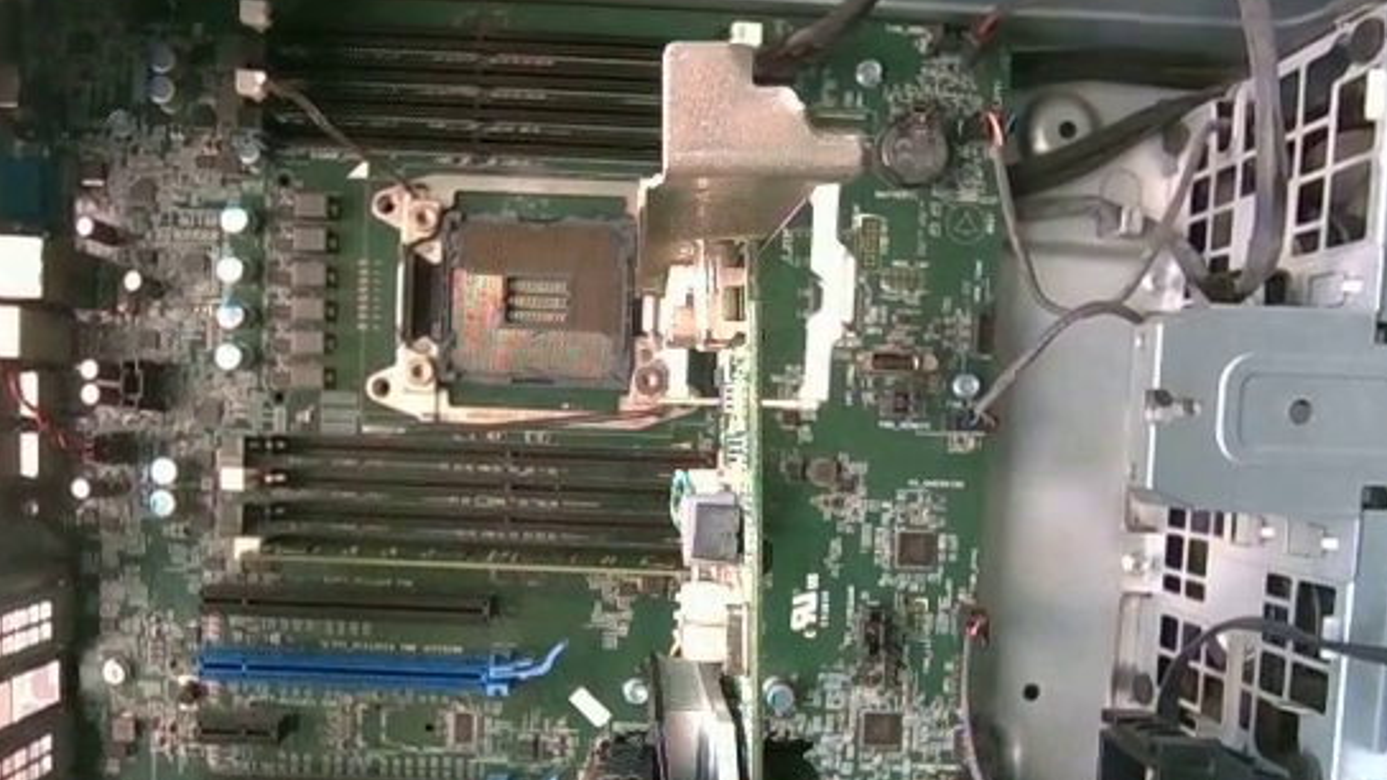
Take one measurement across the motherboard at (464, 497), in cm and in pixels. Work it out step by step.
True size ≈ 28.0 cm
Endpoints: (71, 486), (980, 513)
Size in pixels = √((980 − 71)² + (513 − 486)²) = 909 px
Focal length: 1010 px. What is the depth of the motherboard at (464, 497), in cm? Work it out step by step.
Distance = focal length × true size / size in pixels = 1010 × 28.0 / 909 = 31.1 cm
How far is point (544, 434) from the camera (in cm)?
31.2
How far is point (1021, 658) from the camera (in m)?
0.34
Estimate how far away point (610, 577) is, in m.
0.32
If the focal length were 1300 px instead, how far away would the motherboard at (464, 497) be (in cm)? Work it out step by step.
Distance = focal length × true size / size in pixels = 1300 × 28.0 / 909 = 40.0 cm
